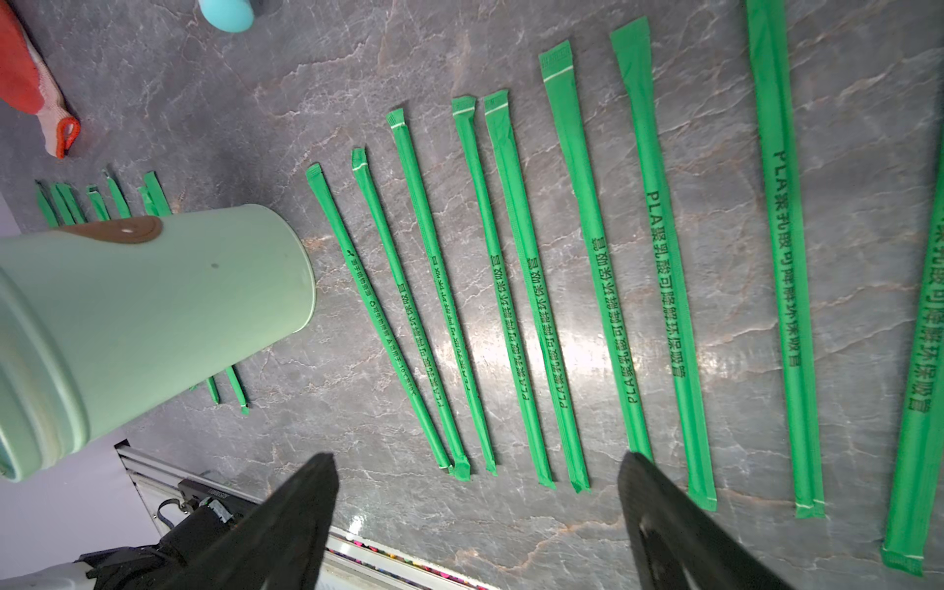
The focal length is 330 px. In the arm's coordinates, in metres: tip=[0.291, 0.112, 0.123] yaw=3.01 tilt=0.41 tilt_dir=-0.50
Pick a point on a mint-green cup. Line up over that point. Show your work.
Mint-green cup: pixel (126, 320)
Spot straight below the gripper: (546, 323)
Offset right in the image ≈ -0.190 m
Offset up in the image ≈ 0.010 m
Image right, in the arm's axes = (cos(yaw), sin(yaw)) = (cos(3.01), sin(3.01)) = (-0.991, 0.131)
Image up, in the arm's axes = (-sin(yaw), cos(yaw)) = (-0.131, -0.991)
Move = offset right × image right + offset up × image up = -0.190 × (-0.991, 0.131) + 0.010 × (-0.131, -0.991) = (0.187, -0.035) m
Target = tip + move = (0.291, 0.112) + (0.187, -0.035) = (0.478, 0.077) m
Length of the move = √(0.187² + (-0.035)²) = 0.190 m
Lined up already (within 0.02 m)? 0.190 ≥ 0.02, so no
